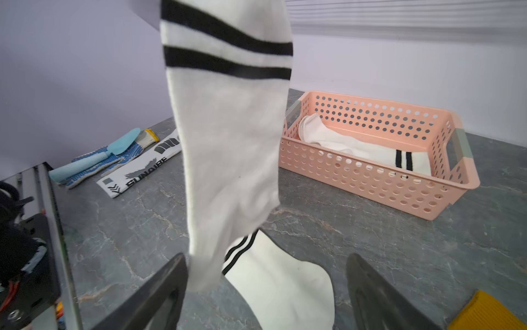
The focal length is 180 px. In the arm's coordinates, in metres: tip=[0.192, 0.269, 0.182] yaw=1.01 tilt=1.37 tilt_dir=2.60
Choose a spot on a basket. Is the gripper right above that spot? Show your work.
Basket: at (370, 183)
Where the gripper would land: below the image
Error right in the image ≈ 0.154 m
Error up in the image ≈ 0.168 m
Image right, in the arm's axes = (cos(yaw), sin(yaw)) = (cos(1.01), sin(1.01)) = (0.532, 0.847)
Image up, in the arm's axes = (-sin(yaw), cos(yaw)) = (-0.847, 0.532)
Move = error right · image right + error up · image up = 0.154 · (0.532, 0.847) + 0.168 · (-0.847, 0.532) = (-0.060, 0.220) m
Target = tip + move = (0.192, 0.269) + (-0.060, 0.220) = (0.132, 0.489) m
Distance to move = √((-0.060)² + 0.220²) = 0.228 m
Lined up (within 0.02 m)? 0.228 ≥ 0.02, so no
